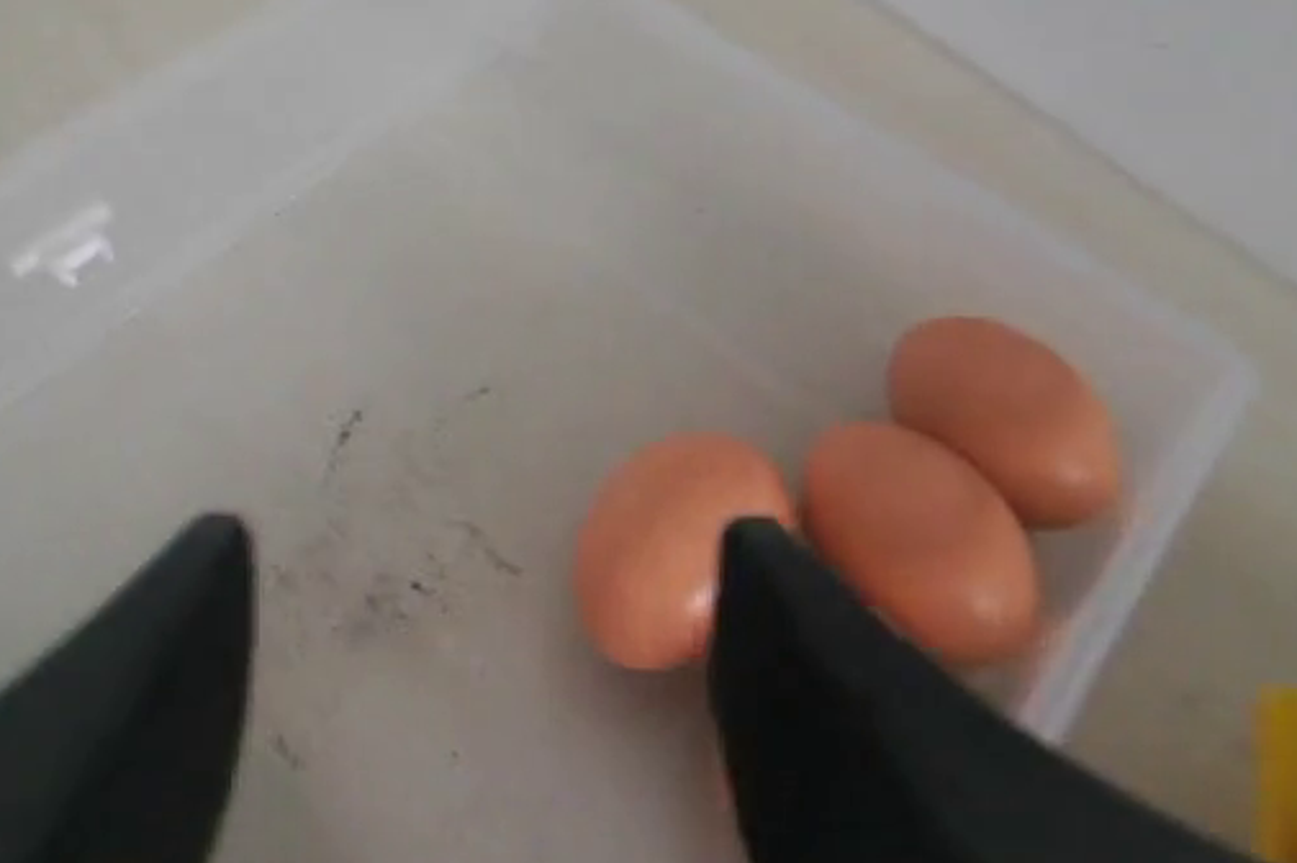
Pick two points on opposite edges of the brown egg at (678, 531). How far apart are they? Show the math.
Actual size ≈ 5.8 cm
Endpoints: (598, 647), (740, 443)
Size in pixels = √((740 - 598)² + (647 - 443)²) = 249 px
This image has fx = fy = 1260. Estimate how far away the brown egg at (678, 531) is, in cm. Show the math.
Distance = focal length × actual size / size in pixels = 1260 × 5.8 / 249 = 29.3 cm
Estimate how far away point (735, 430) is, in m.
0.345
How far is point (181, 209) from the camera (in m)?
0.365
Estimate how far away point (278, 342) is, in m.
0.353
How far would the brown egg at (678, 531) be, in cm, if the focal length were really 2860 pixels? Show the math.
Distance = focal length × actual size / size in pixels = 2860 × 5.8 / 249 = 66.6 cm
